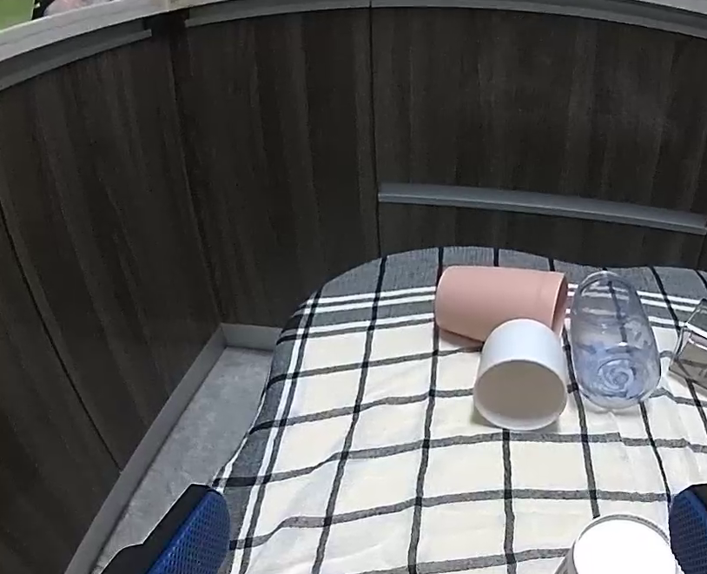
**How much distance separates the camera from the spot at pixel (x=675, y=394)?**
about 393 mm

**Check the photo: how much farther is the spot at pixel (x=139, y=500) than the spot at pixel (x=58, y=247)?**
about 207 mm

**Any idea how far the spot at pixel (x=675, y=394) is from the spot at pixel (x=683, y=3)?**
about 603 mm

**which is deeper the spot at pixel (x=283, y=240) or the spot at pixel (x=160, y=69)**
the spot at pixel (x=283, y=240)

**What's the camera depth reading for the spot at pixel (x=579, y=513)?**
about 312 mm

**Tell me how far into the scene the spot at pixel (x=683, y=3) sits, measured from the camera.**
about 605 mm

**How far is the spot at pixel (x=58, y=247) from the spot at pixel (x=160, y=69)?**
about 387 mm

